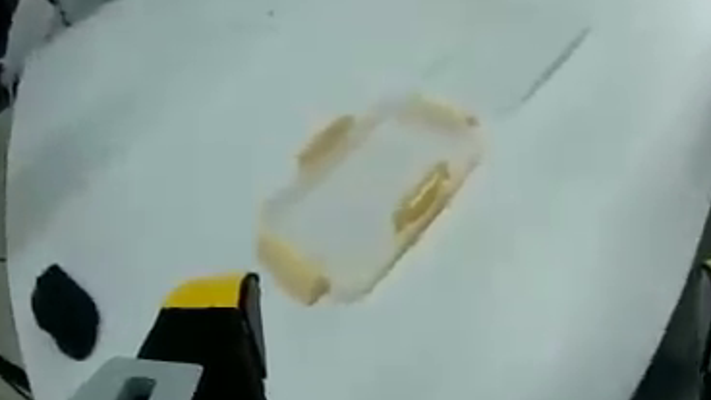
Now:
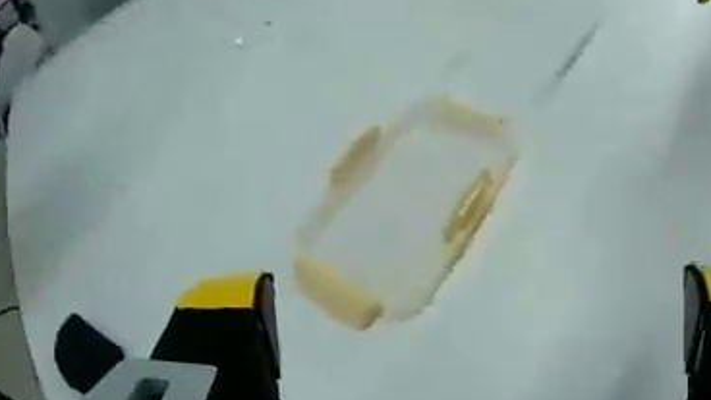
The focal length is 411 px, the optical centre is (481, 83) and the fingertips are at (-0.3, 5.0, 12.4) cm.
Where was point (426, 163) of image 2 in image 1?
[392, 155]
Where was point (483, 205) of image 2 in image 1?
[439, 198]
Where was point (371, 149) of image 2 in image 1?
[341, 138]
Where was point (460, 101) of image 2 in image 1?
[434, 98]
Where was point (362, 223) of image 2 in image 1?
[325, 206]
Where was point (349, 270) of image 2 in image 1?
[309, 250]
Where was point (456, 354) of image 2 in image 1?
[395, 338]
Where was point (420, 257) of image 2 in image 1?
[373, 243]
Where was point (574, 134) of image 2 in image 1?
[545, 137]
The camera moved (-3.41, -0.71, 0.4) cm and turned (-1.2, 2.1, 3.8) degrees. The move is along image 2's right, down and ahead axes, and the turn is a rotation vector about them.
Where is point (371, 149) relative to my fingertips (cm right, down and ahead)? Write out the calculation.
In image 1: (341, 138)
Lens distortion: too large to triangulate
Estimated depth ≈ 31.8 cm
Right of the camera ≈ -8.8 cm
Down from the camera ≈ 5.3 cm
Offset = (right, down, depth) − fingertips = (-8.8, 5.3, 31.8) − (-0.3, 5.0, 12.4) = (-8.5, 0.3, 19.4) cm
Between the fingers? no
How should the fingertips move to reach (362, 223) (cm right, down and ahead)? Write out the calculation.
In image 1: (325, 206)
Lens distortion: too large to triangulate
Estimated depth ≈ 27.8 cm
Right of the camera ≈ -8.7 cm
Down from the camera ≈ 10.1 cm
Offset = (right, down, depth) − fingertips = (-8.7, 10.1, 27.8) − (-0.3, 5.0, 12.4) = (-8.4, 5.1, 15.4) cm
Between the fingers? no
